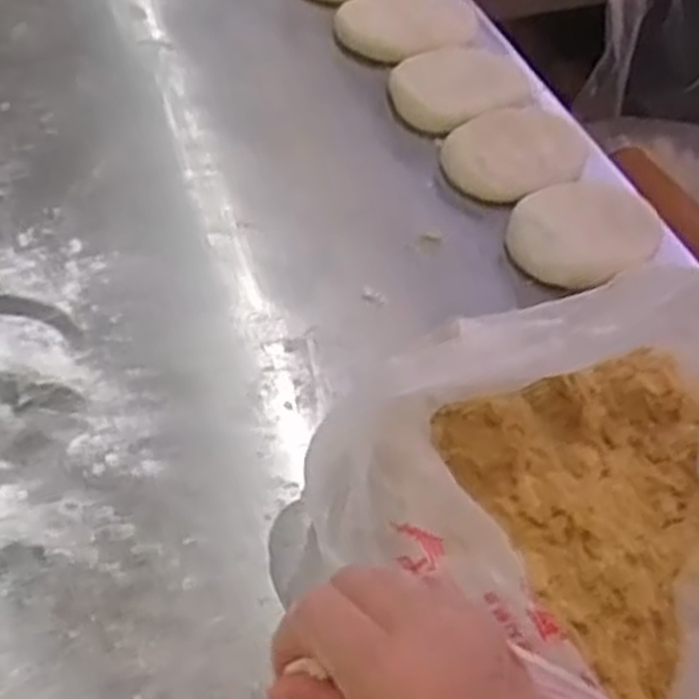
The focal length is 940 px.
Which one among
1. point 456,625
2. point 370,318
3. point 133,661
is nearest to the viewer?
point 456,625

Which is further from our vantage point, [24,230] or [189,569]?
[24,230]

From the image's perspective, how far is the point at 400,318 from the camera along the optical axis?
55.9cm

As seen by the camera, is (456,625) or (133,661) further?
(133,661)

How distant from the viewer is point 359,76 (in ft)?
2.363

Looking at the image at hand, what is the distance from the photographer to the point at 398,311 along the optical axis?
565 millimetres

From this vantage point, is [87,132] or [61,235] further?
[87,132]

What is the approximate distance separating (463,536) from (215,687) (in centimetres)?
13.6

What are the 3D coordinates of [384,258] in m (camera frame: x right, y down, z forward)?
(0.023, -0.058, 0.612)

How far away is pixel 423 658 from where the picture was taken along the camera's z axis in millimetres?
308

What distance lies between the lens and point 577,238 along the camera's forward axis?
0.615 meters

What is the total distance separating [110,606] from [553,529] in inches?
8.88

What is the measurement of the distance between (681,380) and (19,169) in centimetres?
43.2

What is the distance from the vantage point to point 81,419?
508mm

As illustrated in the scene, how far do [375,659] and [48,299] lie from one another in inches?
13.32

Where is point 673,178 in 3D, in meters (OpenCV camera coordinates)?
(0.309, -0.162, 0.913)

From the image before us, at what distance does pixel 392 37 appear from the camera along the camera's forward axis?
0.714 m

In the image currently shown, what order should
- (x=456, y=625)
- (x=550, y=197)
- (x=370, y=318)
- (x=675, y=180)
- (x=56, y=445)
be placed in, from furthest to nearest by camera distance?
(x=675, y=180), (x=550, y=197), (x=370, y=318), (x=56, y=445), (x=456, y=625)

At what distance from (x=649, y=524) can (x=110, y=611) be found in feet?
0.910

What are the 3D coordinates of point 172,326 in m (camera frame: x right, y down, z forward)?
(-0.117, -0.015, 0.618)

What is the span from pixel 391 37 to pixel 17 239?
31.6 cm

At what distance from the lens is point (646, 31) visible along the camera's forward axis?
38.13 inches

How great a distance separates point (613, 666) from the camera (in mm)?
435
